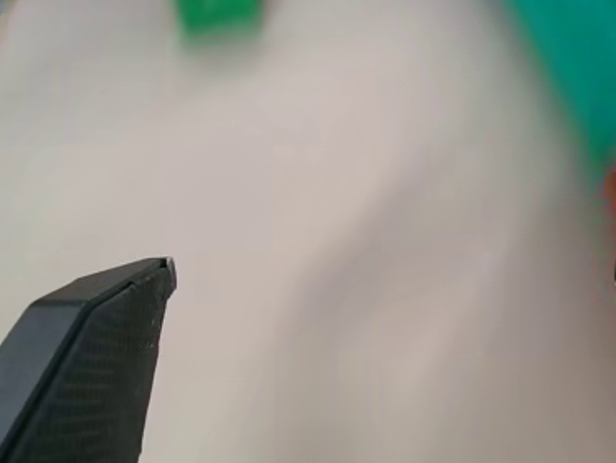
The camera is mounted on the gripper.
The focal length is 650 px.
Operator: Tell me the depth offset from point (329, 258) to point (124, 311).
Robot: -4.0 inches
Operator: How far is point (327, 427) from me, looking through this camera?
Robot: 5.9 inches
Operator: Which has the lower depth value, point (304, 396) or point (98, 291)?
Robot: Point (98, 291)
